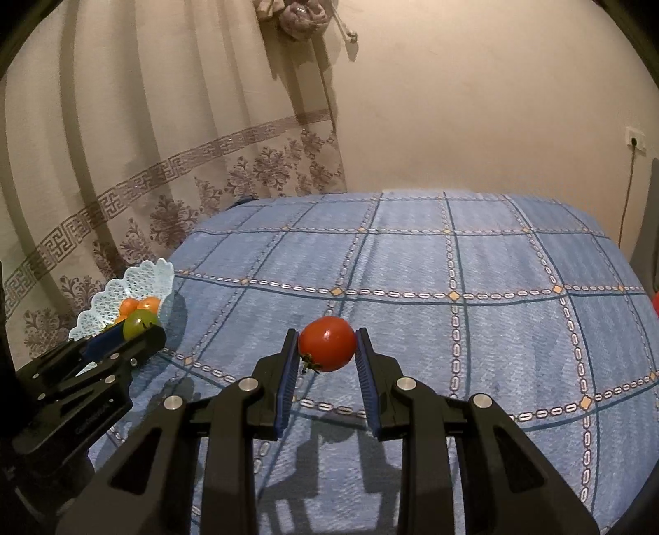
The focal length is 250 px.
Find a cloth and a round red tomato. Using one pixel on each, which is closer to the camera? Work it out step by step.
Cloth: at (509, 298), depth ≈ 21.2 cm
Round red tomato: at (328, 342), depth ≈ 10.8 cm
Compare the depths: 10.8 < 21.2
Closer to the camera: round red tomato
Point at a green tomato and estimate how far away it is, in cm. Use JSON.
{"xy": [140, 320], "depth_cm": 15.1}
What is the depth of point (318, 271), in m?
0.314
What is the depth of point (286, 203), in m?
0.532
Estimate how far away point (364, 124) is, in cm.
94.2
